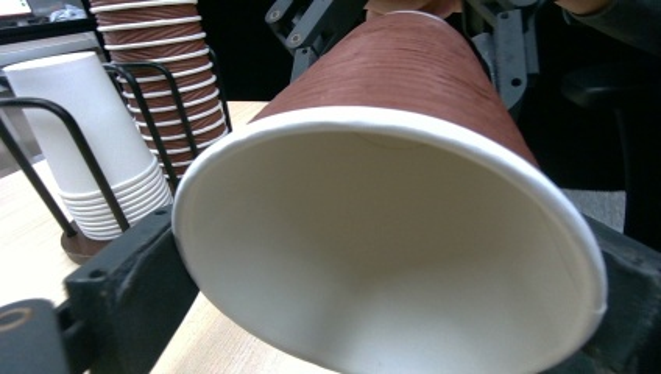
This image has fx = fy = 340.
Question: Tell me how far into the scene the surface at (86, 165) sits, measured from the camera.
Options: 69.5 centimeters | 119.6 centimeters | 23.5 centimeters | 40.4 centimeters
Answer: 23.5 centimeters

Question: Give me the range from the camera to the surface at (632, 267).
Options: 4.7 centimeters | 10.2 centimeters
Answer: 4.7 centimeters

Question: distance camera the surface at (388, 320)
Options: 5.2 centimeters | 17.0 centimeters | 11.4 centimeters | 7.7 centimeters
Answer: 7.7 centimeters

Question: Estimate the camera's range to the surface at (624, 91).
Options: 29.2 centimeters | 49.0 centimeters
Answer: 29.2 centimeters

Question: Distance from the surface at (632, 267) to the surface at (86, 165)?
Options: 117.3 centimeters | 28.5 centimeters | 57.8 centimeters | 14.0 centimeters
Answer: 28.5 centimeters

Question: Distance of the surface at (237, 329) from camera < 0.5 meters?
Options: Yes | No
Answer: Yes

